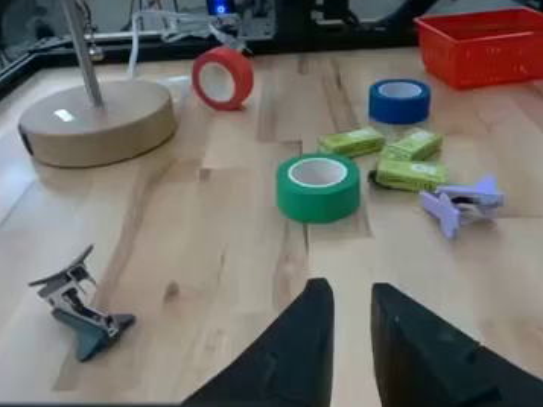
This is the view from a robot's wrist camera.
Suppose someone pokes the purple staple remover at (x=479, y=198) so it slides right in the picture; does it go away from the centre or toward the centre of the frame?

away from the centre

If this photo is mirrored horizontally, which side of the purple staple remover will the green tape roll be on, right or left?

right

